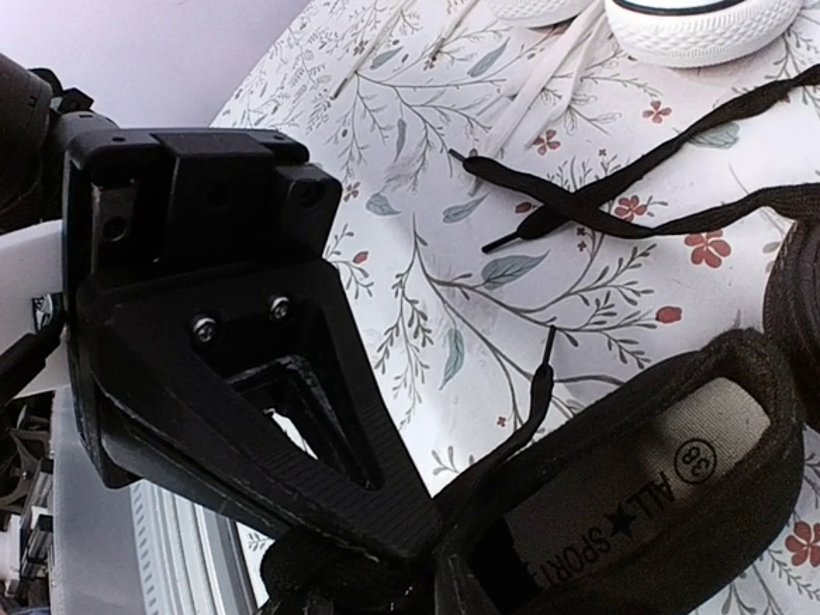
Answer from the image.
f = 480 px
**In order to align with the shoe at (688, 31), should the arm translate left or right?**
right

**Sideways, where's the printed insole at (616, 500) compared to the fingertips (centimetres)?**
right: 6.9 cm

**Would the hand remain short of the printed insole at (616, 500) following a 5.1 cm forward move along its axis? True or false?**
false

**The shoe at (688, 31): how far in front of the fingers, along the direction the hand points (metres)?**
0.097 m

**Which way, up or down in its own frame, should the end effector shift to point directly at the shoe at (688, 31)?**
up

